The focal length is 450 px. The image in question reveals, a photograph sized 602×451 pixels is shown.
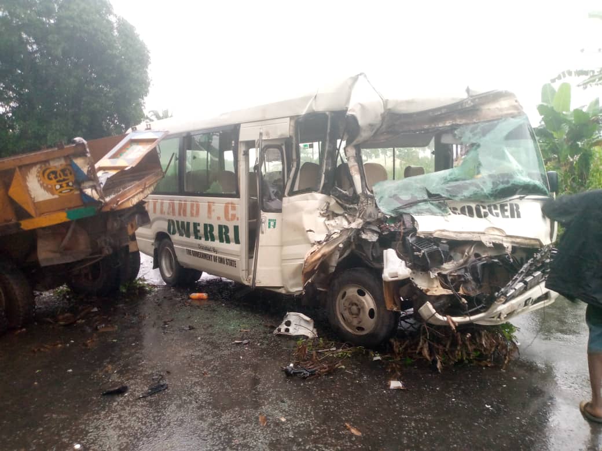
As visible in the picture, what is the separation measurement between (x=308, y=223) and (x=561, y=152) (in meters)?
6.98

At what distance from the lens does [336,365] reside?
428 cm

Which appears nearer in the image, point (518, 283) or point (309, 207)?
point (518, 283)

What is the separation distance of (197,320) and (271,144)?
245 cm

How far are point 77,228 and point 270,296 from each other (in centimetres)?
287

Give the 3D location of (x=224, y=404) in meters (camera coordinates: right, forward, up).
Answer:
(-0.62, 3.70, -1.46)

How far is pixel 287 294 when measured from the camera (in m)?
5.36

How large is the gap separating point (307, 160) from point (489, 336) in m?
2.71

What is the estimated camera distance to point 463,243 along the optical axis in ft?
12.8

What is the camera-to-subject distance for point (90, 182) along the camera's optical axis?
17.6ft

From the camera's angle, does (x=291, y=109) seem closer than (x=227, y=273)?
Yes

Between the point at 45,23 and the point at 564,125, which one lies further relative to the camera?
the point at 45,23

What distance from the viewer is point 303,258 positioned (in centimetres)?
505

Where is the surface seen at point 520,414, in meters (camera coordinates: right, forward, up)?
(1.68, 3.47, -1.44)

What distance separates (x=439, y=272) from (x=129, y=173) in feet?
15.7

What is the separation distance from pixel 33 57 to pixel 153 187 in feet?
33.6

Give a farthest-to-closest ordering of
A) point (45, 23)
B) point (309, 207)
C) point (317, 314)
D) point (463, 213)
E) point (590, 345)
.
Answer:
point (45, 23), point (317, 314), point (309, 207), point (463, 213), point (590, 345)

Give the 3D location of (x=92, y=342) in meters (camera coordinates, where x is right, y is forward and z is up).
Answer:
(-2.36, 5.14, -1.32)

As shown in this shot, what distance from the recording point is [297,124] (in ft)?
17.0

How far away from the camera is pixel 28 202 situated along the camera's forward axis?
16.7 ft

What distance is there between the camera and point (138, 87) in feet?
48.8

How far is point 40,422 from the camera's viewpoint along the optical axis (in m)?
3.47

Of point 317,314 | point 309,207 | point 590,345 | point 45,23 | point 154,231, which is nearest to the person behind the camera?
point 590,345
